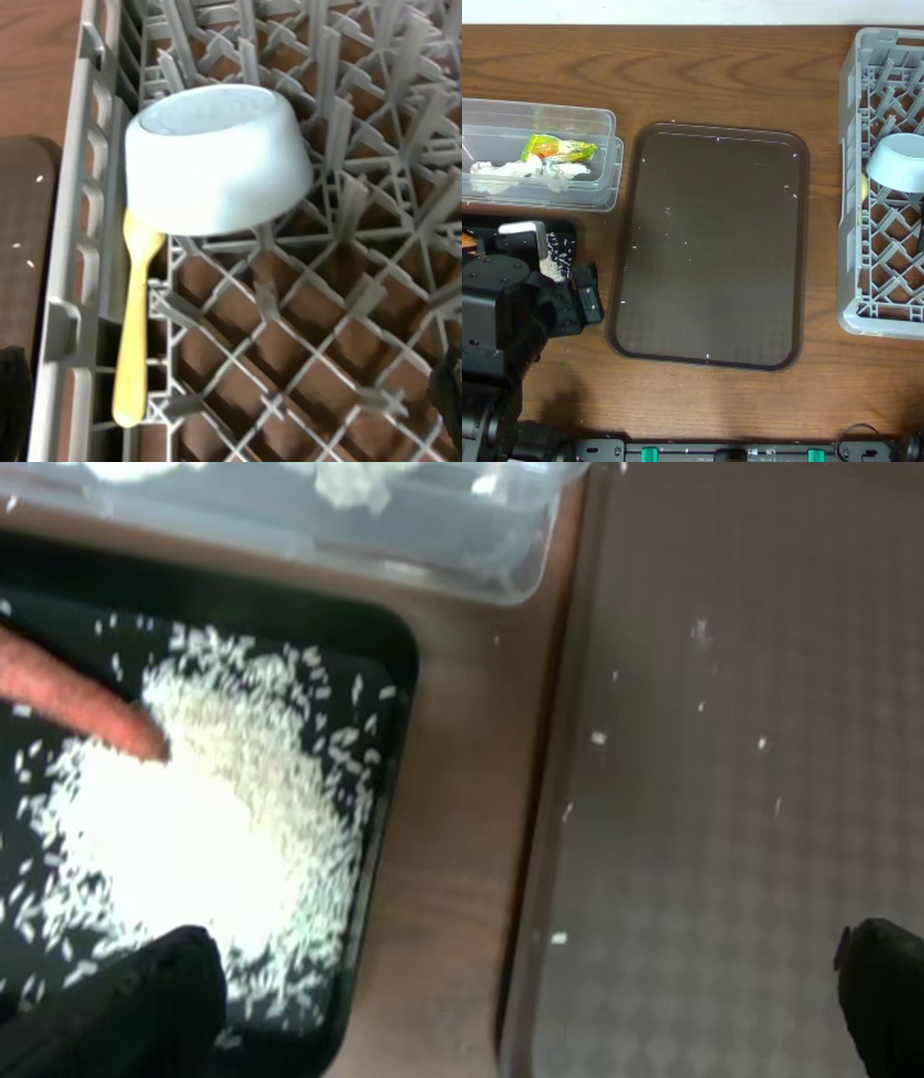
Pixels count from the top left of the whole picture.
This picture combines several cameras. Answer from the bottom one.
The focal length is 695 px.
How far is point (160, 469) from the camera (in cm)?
32.0
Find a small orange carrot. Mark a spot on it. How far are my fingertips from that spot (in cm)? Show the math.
Where the fingertips would meet: at (520, 960), depth ≈ 9.5 cm
Small orange carrot: at (24, 669), depth ≈ 27.0 cm
Forward = object depth − fingertip depth = 27.0 − 9.5 = 17.5 cm
Right of the fingertips ≈ -19.7 cm
Down from the fingertips ≈ -5.1 cm
Distance = √(forward² + right² + down²) = √(17.5² + (-19.7)² + (-5.1)²) = 26.8 cm
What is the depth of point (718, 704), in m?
0.346
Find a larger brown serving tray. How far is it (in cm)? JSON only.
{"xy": [841, 714], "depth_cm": 35.7}
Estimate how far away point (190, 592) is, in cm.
29.5
